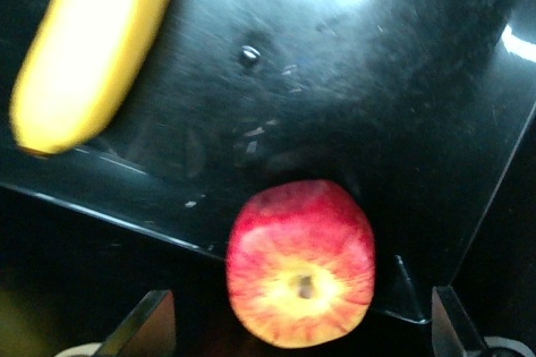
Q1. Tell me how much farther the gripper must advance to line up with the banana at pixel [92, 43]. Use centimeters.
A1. About 2.5 centimeters

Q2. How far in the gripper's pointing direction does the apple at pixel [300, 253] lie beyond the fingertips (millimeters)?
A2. About 16 millimeters

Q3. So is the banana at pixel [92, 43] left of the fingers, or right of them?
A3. Left

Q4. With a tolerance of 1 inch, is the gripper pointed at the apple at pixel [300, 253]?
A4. Yep

